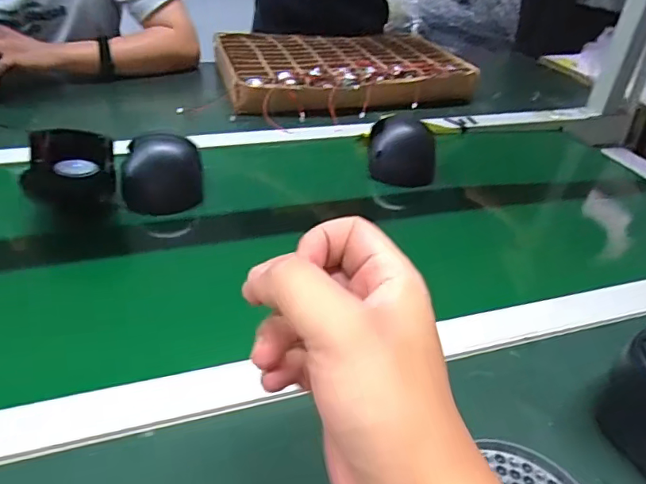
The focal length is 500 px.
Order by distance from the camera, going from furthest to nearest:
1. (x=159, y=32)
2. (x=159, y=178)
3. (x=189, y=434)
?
(x=159, y=32)
(x=159, y=178)
(x=189, y=434)

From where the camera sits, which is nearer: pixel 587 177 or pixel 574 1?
pixel 587 177

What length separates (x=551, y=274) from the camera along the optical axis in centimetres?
108.5

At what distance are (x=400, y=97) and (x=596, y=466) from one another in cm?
65.0

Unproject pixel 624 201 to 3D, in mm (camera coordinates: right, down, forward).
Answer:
(574, -76, 961)

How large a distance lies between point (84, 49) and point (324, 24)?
56.5 cm

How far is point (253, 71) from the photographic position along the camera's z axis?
85.7cm

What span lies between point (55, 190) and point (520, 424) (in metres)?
0.521

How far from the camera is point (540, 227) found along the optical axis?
1.100m

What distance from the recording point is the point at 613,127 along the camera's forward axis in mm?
1031

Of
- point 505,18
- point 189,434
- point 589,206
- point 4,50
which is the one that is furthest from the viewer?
point 505,18

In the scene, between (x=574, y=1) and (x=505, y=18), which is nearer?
(x=574, y=1)

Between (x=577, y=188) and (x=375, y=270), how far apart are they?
0.975 metres

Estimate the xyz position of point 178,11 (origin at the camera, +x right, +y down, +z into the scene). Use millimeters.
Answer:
(-278, -442, 966)

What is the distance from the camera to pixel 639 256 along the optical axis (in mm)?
976

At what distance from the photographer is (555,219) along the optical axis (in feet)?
3.586

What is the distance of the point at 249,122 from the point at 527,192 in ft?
2.061

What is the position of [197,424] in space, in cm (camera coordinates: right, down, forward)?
(-12.6, 18.3, 50.6)

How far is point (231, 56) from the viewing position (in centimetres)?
91.1

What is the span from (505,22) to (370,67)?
837 millimetres

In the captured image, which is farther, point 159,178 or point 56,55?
point 56,55

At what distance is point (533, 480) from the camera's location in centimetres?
33.7

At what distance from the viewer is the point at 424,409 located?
0.178 meters
